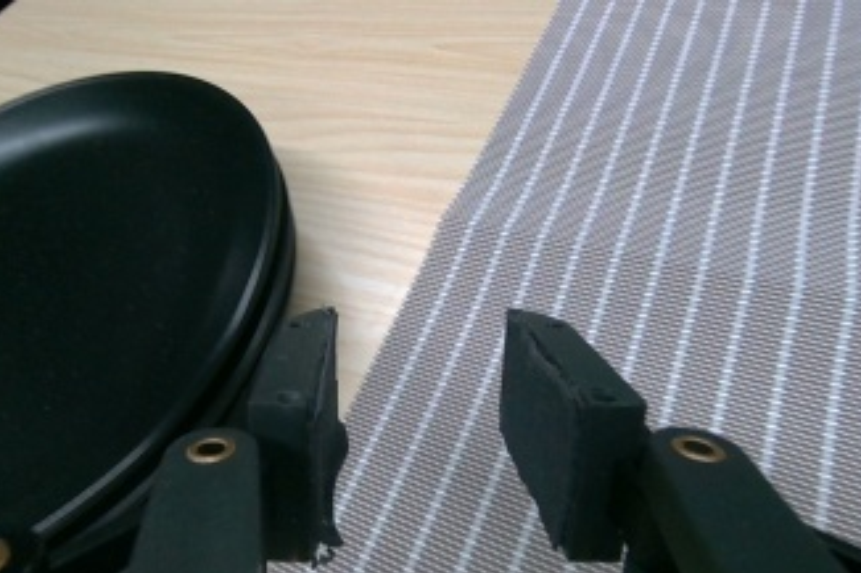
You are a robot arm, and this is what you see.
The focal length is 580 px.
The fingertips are 0.071 m off the tabletop.
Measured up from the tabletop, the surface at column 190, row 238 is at 0.017 m.
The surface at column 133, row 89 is 0.042 m above the tabletop.
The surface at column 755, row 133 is 0.000 m above the tabletop.
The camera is 0.167 m above the tabletop.
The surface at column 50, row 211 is 0.021 m above the tabletop.
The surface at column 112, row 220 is 0.018 m above the tabletop.
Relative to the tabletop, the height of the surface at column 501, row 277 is 0.000 m.
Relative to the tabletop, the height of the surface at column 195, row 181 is 0.023 m.
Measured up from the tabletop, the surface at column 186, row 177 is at 0.023 m.
